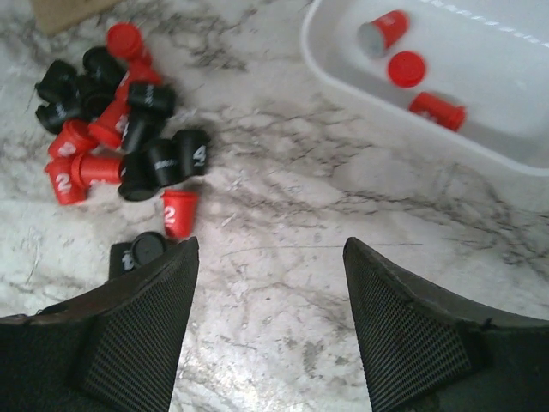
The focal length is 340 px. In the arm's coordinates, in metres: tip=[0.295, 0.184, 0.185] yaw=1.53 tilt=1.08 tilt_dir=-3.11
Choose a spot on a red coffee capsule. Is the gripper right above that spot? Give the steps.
Red coffee capsule: pixel (75, 141)
Going straight down, the gripper lands at: (295, 262)
Error right in the image ≈ -0.216 m
Error up in the image ≈ 0.118 m
Image right, in the arm's axes = (cos(yaw), sin(yaw)) = (cos(1.53), sin(1.53)) = (0.041, 0.999)
Image up, in the arm's axes = (-sin(yaw), cos(yaw)) = (-0.999, 0.041)
Move = error right · image right + error up · image up = -0.216 · (0.041, 0.999) + 0.118 · (-0.999, 0.041) = (-0.127, -0.211) m
Goal = tip + move = (0.295, 0.184) + (-0.127, -0.211) = (0.168, -0.027) m
Distance to move = √((-0.127)² + (-0.211)²) = 0.246 m
Lined up (within 0.02 m)? 0.246 ≥ 0.02, so no
